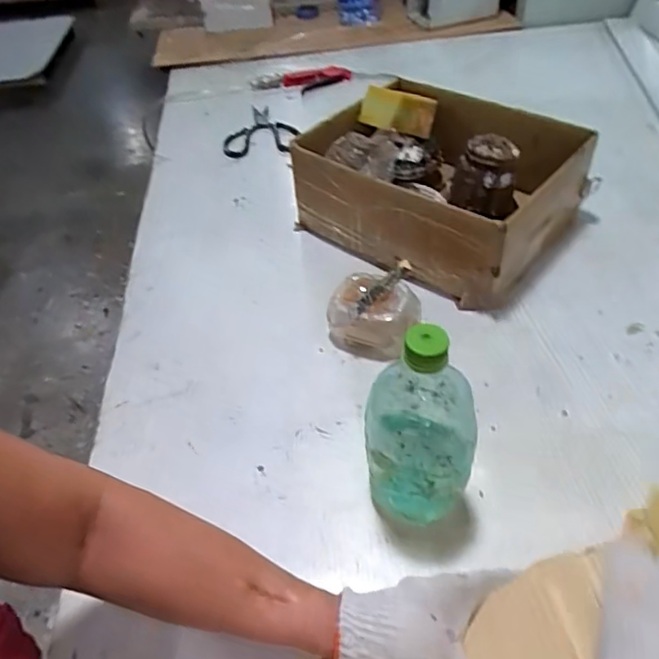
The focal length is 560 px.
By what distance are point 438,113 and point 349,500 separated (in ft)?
1.92

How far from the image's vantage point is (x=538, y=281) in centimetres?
69.9

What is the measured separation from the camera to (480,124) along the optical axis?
0.81 meters

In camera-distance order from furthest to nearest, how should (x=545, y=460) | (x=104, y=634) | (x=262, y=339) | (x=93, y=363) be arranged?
1. (x=93, y=363)
2. (x=262, y=339)
3. (x=545, y=460)
4. (x=104, y=634)

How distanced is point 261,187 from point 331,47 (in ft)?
2.14

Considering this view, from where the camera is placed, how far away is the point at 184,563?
0.37 meters

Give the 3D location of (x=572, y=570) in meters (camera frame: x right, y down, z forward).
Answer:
(0.154, 0.153, 0.357)

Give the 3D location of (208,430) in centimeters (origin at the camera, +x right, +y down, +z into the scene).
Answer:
(-12.6, 10.5, 58.4)

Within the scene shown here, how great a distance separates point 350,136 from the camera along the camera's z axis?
0.80 metres

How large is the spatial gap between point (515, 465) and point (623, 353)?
0.622ft

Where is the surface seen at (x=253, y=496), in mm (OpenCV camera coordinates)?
(-72, 158, 531)

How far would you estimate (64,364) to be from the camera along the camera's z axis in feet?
6.42

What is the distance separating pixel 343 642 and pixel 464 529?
17.4cm

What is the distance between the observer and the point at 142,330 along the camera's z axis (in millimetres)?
696

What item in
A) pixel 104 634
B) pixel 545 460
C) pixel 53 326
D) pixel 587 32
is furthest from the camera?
pixel 53 326

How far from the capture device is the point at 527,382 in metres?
0.59

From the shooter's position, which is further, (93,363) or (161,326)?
(93,363)

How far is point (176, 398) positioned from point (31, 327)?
178.5cm

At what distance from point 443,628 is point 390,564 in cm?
13.1

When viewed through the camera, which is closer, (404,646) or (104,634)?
(404,646)

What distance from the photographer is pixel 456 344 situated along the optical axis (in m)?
0.64

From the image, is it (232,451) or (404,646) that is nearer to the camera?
(404,646)

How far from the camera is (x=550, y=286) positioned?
68.7 cm
